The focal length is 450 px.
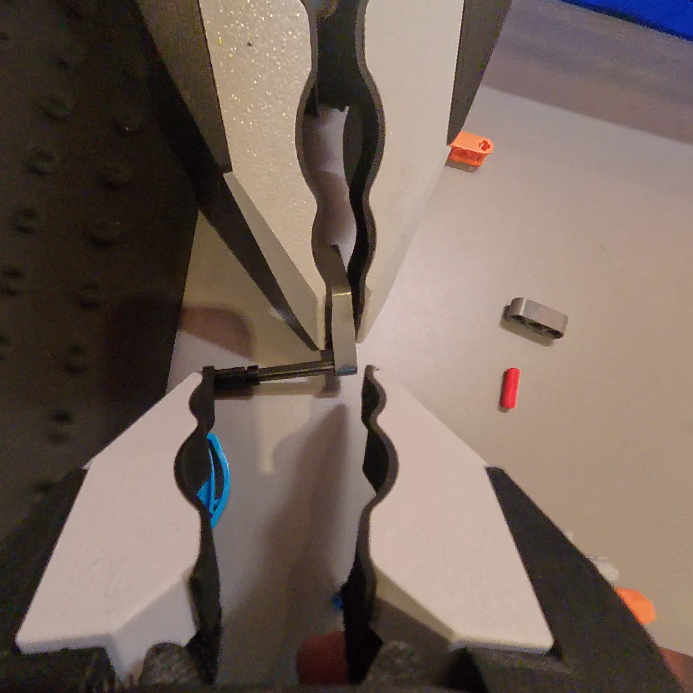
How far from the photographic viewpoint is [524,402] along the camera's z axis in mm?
186

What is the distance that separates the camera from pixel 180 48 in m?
0.114

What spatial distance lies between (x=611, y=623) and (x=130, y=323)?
0.141 metres

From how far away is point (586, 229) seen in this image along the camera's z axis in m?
0.221

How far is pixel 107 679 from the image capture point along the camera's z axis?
0.165 feet

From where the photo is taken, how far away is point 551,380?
192 mm

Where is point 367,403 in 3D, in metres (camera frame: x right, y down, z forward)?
(0.005, 0.018, 0.127)

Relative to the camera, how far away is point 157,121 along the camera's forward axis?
0.546 ft

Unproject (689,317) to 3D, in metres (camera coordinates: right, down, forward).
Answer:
(0.144, -0.008, 0.218)

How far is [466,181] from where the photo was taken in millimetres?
214

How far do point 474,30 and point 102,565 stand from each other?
0.483 feet

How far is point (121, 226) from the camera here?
14.9 centimetres

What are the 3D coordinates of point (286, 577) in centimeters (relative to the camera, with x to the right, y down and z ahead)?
(-2.1, 8.1, 14.2)

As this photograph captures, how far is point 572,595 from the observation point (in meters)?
0.068

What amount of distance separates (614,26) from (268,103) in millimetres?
221

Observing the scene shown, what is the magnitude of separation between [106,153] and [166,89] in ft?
0.114
